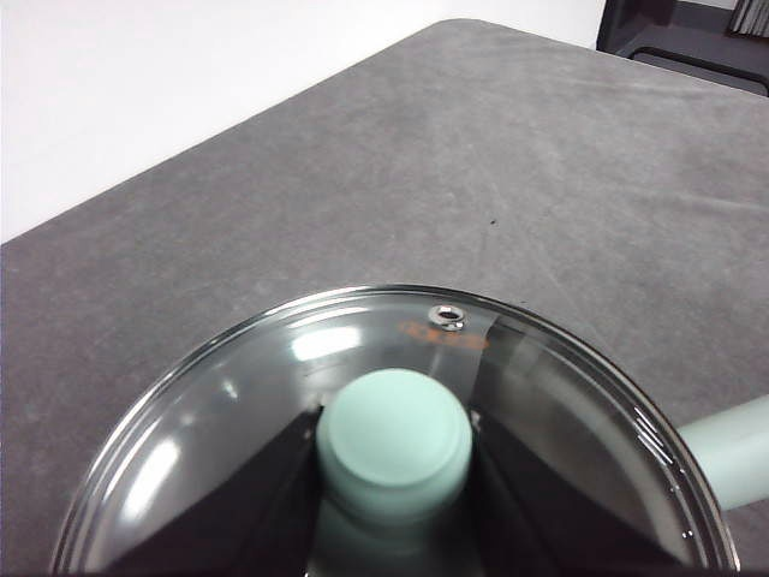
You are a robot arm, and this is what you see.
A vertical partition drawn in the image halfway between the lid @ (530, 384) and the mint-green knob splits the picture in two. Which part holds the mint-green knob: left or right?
left
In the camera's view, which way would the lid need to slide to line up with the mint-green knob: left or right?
left
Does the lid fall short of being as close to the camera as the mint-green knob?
yes
